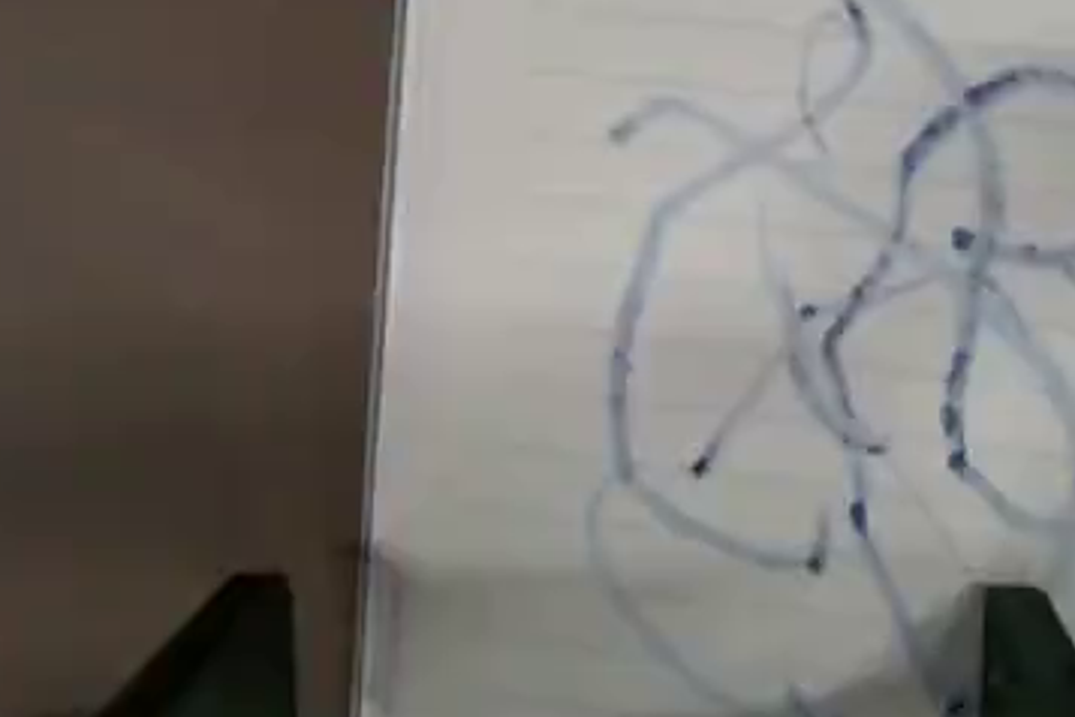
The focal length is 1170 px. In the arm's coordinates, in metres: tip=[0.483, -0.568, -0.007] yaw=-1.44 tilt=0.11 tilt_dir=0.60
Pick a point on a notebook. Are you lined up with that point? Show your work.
Notebook: pixel (1031, 43)
Going straight down, the gripper lands at: (642, 597)
Error right in the picture ≈ 0.048 m
Error up in the picture ≈ 0.071 m
Picture right, in the arm's axes = (cos(yaw), sin(yaw)) = (cos(-1.44), sin(-1.44)) = (0.130, -0.991)
Picture up, in the arm's axes = (-sin(yaw), cos(yaw)) = (0.991, 0.130)
Move = error right × picture right + error up × picture up = 0.048 × (0.130, -0.991) + 0.071 × (0.991, 0.130) = (0.077, -0.038) m
New position = tip + move = (0.483, -0.568) + (0.077, -0.038) = (0.560, -0.606) m
Distance to move = √(0.077² + (-0.038)²) = 0.086 m
Lined up (within 0.02 m)? 0.086 ≥ 0.02, so no
